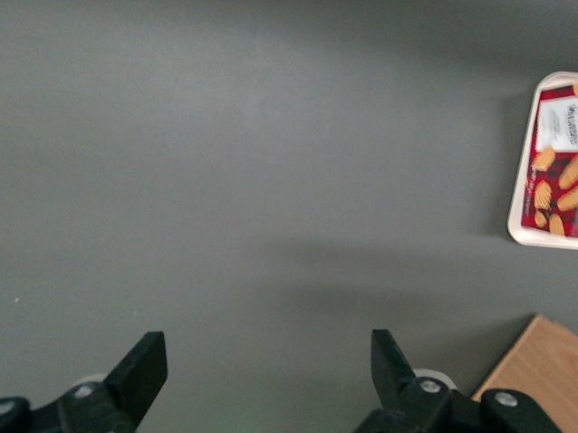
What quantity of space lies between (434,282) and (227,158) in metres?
0.401

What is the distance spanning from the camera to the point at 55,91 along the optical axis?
1.788 ft

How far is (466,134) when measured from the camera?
0.549 m

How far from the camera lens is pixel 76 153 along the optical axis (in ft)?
1.841

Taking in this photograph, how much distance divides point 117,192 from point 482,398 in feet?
1.922

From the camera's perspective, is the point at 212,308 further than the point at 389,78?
Yes

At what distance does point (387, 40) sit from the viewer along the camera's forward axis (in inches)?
20.76

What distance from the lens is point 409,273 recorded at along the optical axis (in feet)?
1.935

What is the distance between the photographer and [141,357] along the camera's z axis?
4.93 inches

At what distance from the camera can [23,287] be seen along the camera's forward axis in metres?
0.603

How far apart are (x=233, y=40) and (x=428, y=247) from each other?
1.476 feet

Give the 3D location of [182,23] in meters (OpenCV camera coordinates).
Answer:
(-0.159, -0.288, 0.526)

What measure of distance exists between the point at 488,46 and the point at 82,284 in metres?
0.758

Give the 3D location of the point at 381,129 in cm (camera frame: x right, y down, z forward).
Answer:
(14.5, -13.5, 54.9)

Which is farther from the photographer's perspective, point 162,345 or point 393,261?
point 393,261

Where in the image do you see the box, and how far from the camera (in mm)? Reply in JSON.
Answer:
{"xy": [555, 158], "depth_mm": 535}

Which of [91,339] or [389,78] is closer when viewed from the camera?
[389,78]

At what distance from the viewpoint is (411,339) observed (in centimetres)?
61.1
